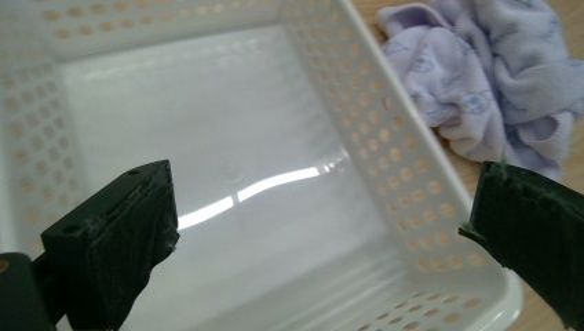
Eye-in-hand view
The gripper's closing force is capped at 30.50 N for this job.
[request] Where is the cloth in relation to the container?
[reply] The cloth is outside the container, next to it on the light brown surface.
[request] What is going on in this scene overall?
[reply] A wrist or gripper camera looks down at an empty white plastic basket with holes in its sides, resting on a light brown surface. A crumpled pale purple cloth lies nearby, and dark gripper fingers show at the left and right edges.
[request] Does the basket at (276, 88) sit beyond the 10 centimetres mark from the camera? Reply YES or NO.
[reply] YES.
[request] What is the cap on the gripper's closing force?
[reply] The closing force is capped at 30.50 N.
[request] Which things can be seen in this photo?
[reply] A white plastic basket, a crumpled pale purple cloth, a light brown surface and two dark gripper fingers are in view.
